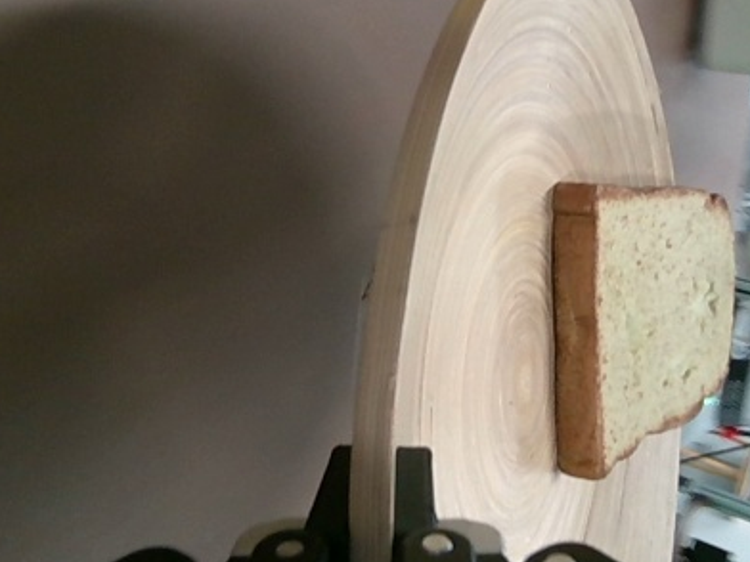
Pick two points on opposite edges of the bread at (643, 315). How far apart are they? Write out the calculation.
Real size ≈ 10.0 cm
Edge pixels: (643, 188), (643, 440)
Size in pixels = 440 − 188 = 252 px
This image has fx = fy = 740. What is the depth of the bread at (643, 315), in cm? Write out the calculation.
Depth = focal length × real size ÷ size in pixels = 740 × 10.0 ÷ 252 = 29.4 cm
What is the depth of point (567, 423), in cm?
27.4
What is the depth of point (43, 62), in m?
0.242
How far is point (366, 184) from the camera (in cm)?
41.3
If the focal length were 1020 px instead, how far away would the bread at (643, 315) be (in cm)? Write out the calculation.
Depth = focal length × real size ÷ size in pixels = 1020 × 10.0 ÷ 252 = 40.5 cm
